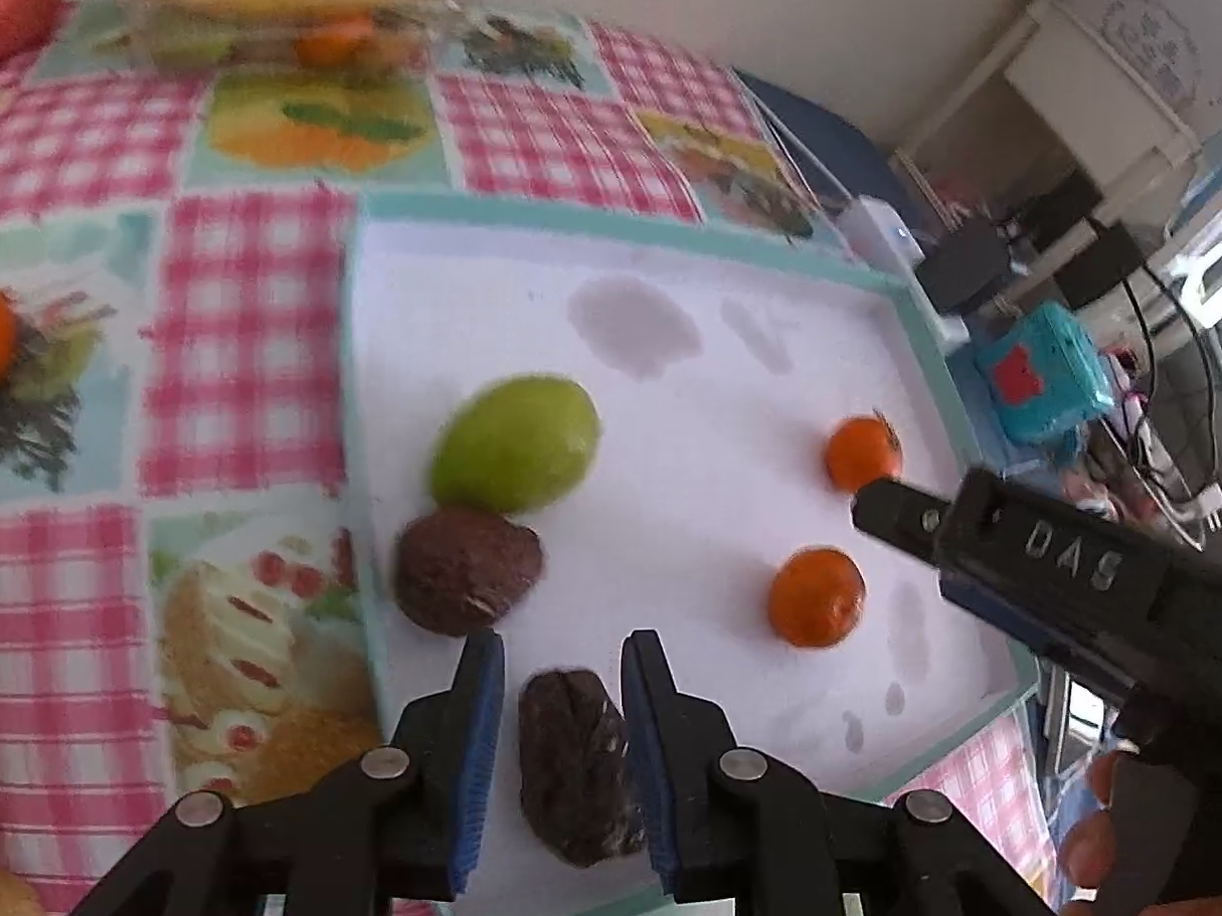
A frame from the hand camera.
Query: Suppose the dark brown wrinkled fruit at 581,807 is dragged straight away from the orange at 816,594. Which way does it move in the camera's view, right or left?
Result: left
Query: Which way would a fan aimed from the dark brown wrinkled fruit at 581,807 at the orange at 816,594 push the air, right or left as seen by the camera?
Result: right
